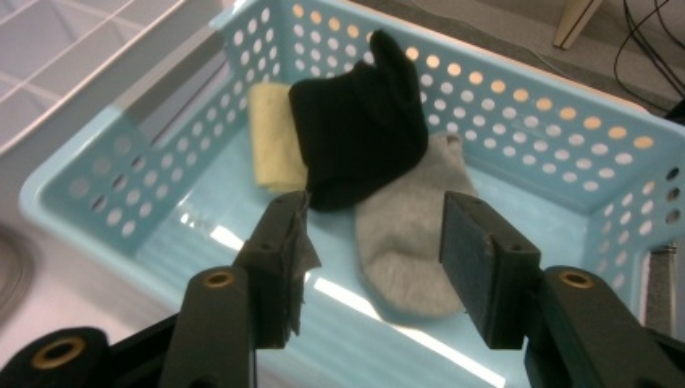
1. Determine whether the pale yellow sock at <275, 146> is located at a distance greater than 20 cm from the camera.
A: No
B: Yes
B
2. distance from camera to the point at <340, 168>?
A: 44.8 cm
B: 22.3 cm
C: 31.6 cm
B
3. Which one is more in the foreground, the point at <519, 189> or the grey sock at <404, 235>?
A: the grey sock at <404, 235>
B: the point at <519, 189>
A
4. Quick one: the point at <416, 41> nearer the lens than the point at <634, 54>?
A: No
B: Yes
B
5. Is the folded black sock at <361, 122> in excess of 31 cm from the lens?
A: Yes
B: No
B
6. Camera-to-point at <183, 117> range?
A: 13.0 cm
B: 22.1 cm
B
7. For the point at <375, 290> and the point at <270, 59>, which is farther from the camera?
A: the point at <270, 59>
B: the point at <375, 290>
A
